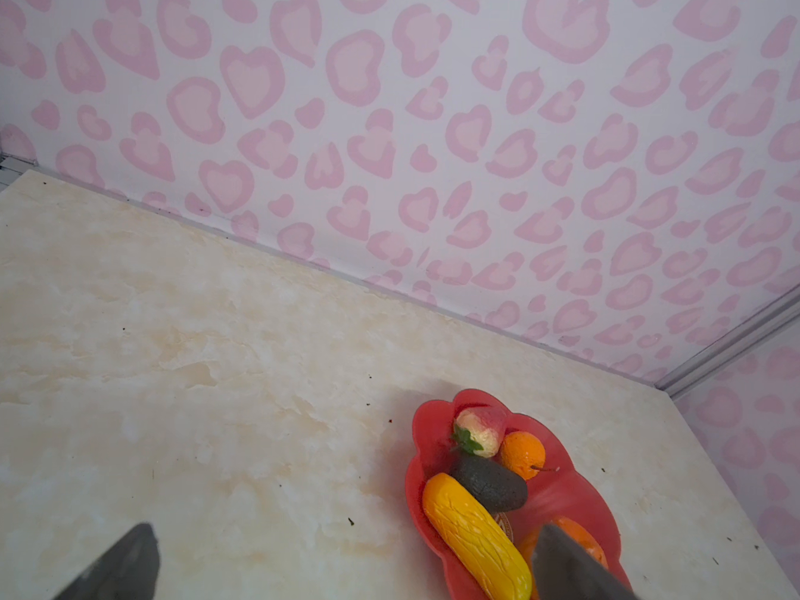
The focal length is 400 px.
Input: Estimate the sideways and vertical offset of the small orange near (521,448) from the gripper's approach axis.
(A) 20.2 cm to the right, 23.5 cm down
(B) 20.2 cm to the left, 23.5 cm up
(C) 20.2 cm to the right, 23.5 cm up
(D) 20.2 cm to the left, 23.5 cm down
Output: (A) 20.2 cm to the right, 23.5 cm down
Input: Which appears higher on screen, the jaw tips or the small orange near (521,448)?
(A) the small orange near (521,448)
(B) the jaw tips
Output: (A) the small orange near (521,448)
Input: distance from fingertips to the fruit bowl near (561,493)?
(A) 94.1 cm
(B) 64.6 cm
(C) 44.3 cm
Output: (C) 44.3 cm
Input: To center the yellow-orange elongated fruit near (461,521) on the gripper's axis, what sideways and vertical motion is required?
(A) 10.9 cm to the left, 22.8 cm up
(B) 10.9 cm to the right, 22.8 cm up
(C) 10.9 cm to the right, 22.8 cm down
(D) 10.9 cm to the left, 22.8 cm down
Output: (C) 10.9 cm to the right, 22.8 cm down
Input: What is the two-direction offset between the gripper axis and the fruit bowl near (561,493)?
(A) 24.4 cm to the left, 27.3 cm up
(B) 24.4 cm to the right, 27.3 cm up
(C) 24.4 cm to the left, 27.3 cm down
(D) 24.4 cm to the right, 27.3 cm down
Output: (D) 24.4 cm to the right, 27.3 cm down
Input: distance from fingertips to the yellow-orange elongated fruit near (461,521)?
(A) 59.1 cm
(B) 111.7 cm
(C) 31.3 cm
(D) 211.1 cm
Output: (C) 31.3 cm
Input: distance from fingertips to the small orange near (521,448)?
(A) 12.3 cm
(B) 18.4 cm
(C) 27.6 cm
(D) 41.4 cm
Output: (D) 41.4 cm
